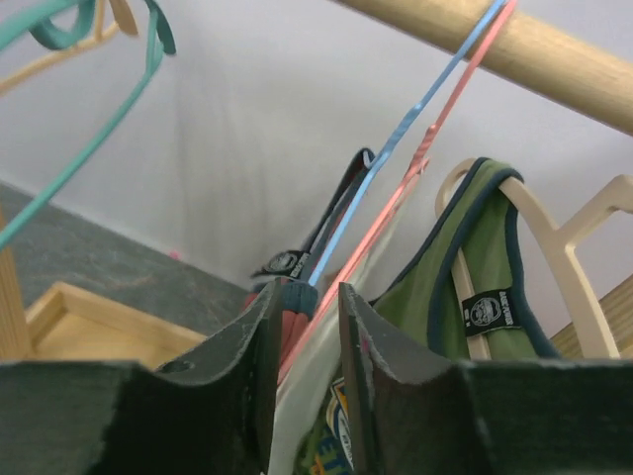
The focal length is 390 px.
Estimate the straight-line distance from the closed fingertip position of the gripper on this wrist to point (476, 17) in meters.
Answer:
0.149

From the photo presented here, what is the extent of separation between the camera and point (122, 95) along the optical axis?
58.2 cm

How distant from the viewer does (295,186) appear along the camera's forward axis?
609mm

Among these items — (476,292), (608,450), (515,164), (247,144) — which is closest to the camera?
(608,450)

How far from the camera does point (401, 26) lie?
7.53 inches

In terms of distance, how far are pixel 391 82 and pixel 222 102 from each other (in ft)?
0.786

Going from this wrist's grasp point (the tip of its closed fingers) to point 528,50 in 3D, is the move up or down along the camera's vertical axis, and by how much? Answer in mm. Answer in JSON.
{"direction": "up", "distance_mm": 110}

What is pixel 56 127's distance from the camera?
644mm

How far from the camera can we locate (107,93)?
1.921 feet

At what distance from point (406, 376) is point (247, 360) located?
34mm

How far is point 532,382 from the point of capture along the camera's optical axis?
34 millimetres

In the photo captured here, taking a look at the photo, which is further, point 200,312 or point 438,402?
point 200,312

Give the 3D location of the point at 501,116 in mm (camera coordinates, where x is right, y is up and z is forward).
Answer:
(238, 155, 487)

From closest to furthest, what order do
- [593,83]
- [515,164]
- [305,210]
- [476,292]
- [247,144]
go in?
[593,83] → [476,292] → [515,164] → [247,144] → [305,210]

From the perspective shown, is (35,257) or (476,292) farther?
(35,257)

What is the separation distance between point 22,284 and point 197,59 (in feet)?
1.443

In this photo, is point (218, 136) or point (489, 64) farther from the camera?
point (218, 136)

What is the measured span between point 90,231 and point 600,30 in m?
0.812

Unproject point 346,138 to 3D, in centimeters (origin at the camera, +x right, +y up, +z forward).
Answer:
(4.5, 14.2, 54.6)

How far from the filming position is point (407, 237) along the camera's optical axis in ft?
2.028

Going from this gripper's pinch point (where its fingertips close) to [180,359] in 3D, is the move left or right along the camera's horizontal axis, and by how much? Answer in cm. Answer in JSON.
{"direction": "left", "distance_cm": 2.5}

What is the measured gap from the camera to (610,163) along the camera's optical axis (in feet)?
1.605

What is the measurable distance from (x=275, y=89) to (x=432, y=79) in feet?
0.680

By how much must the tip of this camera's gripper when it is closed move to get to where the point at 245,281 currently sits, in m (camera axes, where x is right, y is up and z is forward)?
(-0.132, -0.063, 0.599)

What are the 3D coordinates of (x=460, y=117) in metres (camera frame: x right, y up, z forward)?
(0.189, 0.157, 0.499)

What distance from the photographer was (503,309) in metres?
0.298

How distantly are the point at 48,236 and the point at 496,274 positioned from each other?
0.719 meters
